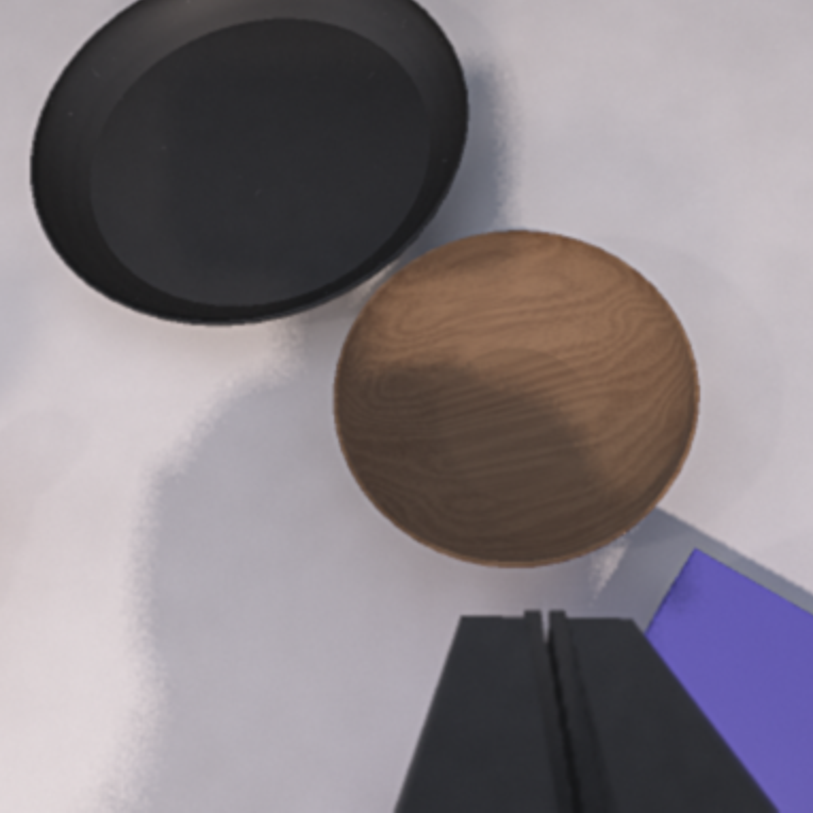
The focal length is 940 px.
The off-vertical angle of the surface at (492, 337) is 61°.
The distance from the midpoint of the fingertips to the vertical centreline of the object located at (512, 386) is 10.4 centimeters.
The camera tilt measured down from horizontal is 67°.
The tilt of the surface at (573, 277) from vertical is 38°.
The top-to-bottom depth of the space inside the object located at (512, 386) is 3.0 centimeters.
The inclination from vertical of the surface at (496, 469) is 90°.
